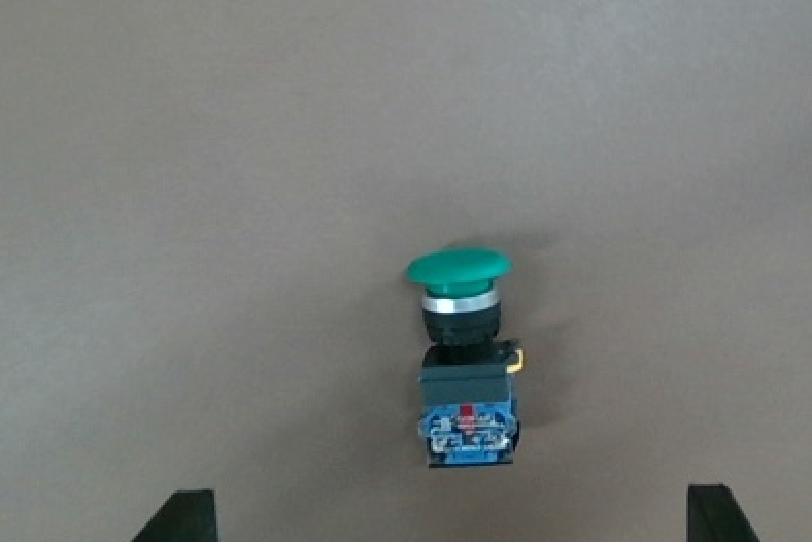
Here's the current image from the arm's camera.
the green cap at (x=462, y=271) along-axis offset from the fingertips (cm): 13.0
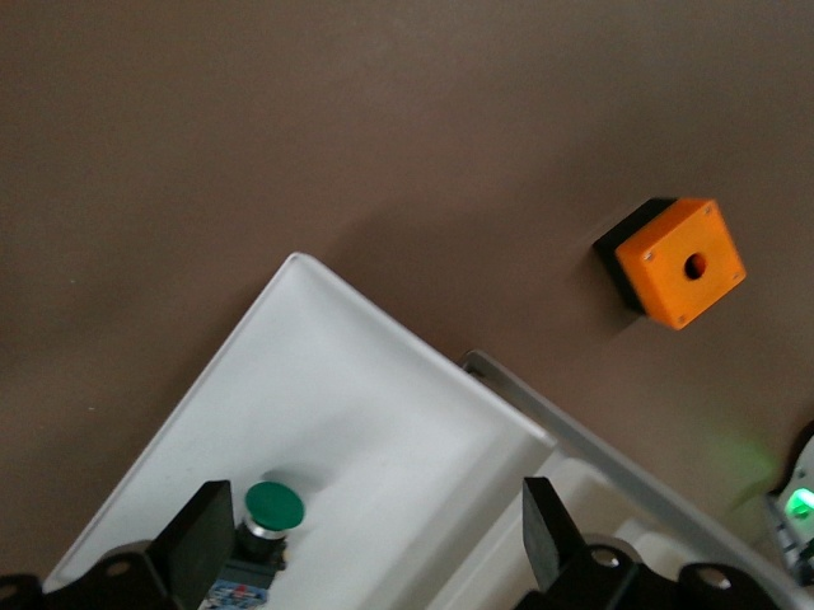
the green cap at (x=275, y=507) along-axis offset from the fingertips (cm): 12.8
